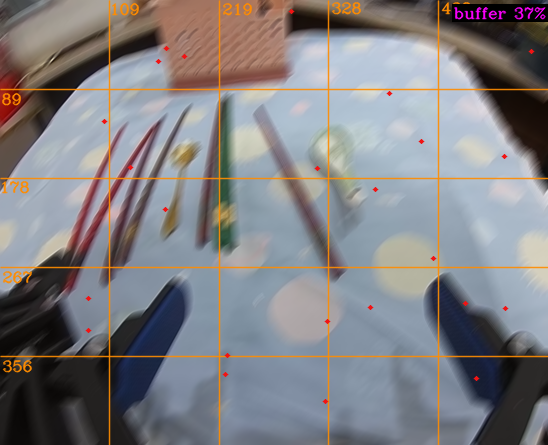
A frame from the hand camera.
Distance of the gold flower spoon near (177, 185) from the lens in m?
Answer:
0.28
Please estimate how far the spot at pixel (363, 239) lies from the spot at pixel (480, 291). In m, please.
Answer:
0.10
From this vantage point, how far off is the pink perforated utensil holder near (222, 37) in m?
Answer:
0.34
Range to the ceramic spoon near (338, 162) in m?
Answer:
0.28
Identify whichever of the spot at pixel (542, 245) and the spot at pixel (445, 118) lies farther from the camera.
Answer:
spot at pixel (445, 118)
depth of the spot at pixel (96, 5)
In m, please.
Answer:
0.51
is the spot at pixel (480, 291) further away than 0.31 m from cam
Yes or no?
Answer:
No
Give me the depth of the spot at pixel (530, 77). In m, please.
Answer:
0.41
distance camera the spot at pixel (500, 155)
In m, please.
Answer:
0.26
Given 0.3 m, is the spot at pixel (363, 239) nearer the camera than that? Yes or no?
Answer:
Yes
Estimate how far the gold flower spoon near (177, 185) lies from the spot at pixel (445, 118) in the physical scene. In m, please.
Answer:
0.32
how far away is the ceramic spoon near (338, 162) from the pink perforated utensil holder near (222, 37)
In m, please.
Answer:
0.24
